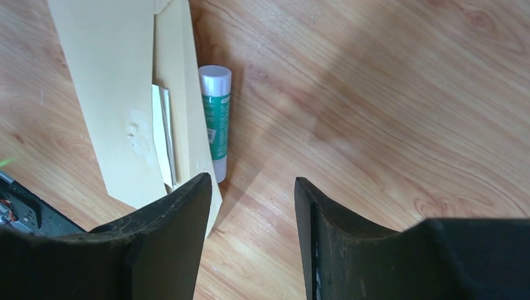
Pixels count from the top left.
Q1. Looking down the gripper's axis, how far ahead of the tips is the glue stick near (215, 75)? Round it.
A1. About 0.04 meters, forward only.

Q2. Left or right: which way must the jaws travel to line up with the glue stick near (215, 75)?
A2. For the glue stick near (215, 75), it's left.

